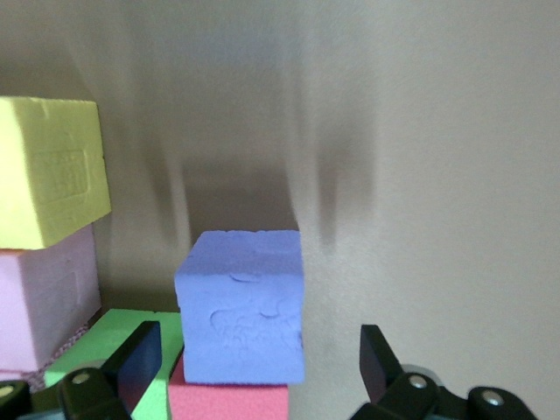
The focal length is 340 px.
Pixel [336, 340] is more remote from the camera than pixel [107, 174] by 3.0cm.
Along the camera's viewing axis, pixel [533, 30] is 16.8cm out.
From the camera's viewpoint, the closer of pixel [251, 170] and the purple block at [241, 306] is the purple block at [241, 306].
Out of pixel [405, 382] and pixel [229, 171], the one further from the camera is pixel [229, 171].
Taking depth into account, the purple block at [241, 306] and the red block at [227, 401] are 5.4cm apart.
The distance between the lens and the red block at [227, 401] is 15.9cm.
